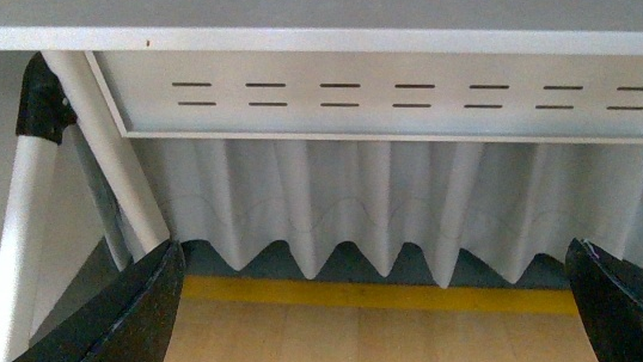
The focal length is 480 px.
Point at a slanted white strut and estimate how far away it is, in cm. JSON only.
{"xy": [109, 159], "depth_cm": 59.1}
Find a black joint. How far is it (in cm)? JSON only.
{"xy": [44, 100], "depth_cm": 55.5}
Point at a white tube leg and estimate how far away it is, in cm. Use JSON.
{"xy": [18, 244], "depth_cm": 48.4}
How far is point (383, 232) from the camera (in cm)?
73.3
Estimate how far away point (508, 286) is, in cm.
86.7
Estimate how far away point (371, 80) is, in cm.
58.2
